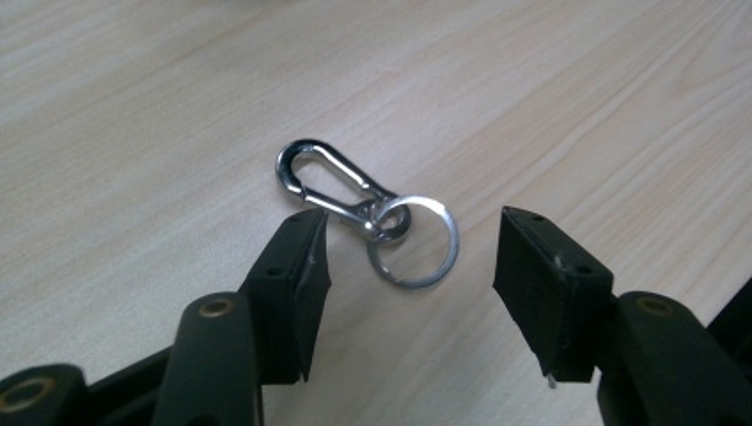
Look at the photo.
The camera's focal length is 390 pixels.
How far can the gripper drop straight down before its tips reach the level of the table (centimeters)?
2.0 cm

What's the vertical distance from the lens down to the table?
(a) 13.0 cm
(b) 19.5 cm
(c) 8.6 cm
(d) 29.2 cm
a

